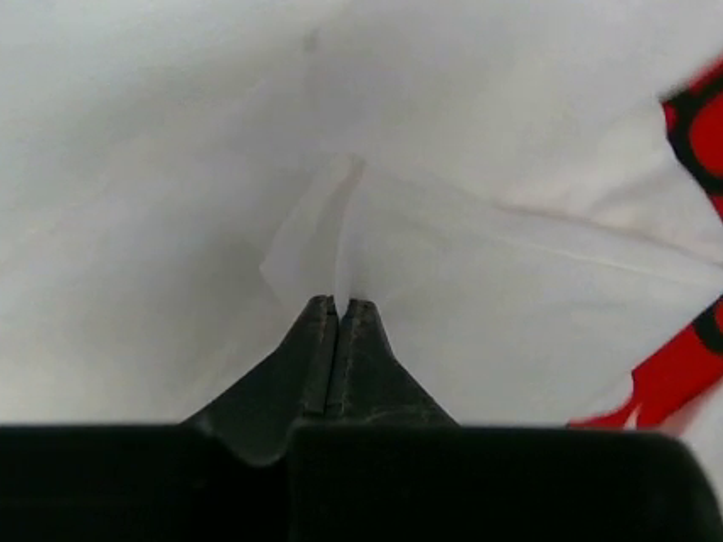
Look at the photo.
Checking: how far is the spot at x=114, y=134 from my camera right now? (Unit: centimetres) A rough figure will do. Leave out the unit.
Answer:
16
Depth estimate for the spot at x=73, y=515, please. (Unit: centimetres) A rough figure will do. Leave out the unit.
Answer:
3
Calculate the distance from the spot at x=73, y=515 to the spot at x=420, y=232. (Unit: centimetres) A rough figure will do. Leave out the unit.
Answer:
16
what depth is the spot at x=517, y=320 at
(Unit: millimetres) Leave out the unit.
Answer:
203
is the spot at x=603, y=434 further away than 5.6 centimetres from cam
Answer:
Nope
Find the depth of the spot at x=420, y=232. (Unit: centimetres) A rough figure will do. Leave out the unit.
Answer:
19
